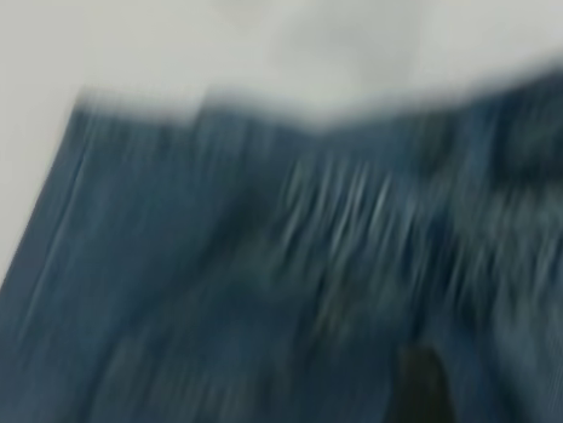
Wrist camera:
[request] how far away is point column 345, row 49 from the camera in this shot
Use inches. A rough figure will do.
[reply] 14 in.
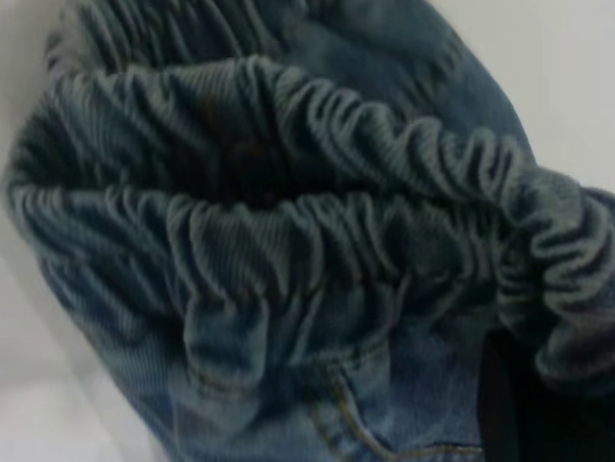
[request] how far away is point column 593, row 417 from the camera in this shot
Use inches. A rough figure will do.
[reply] 4 in.
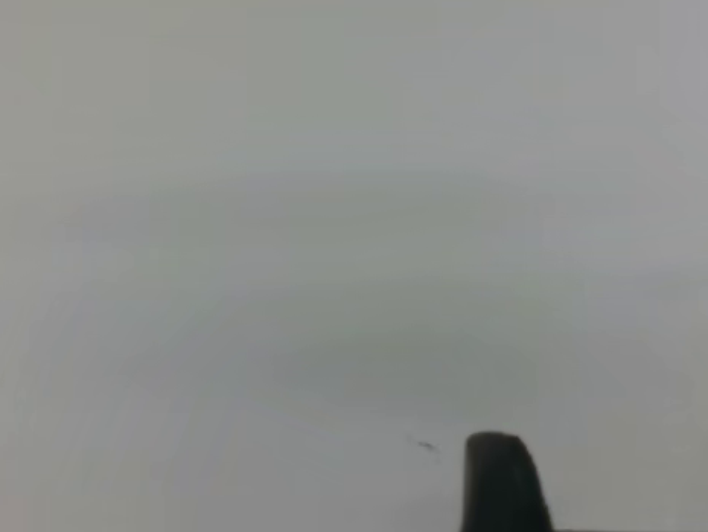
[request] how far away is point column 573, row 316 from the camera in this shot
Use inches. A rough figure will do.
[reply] 16 in.
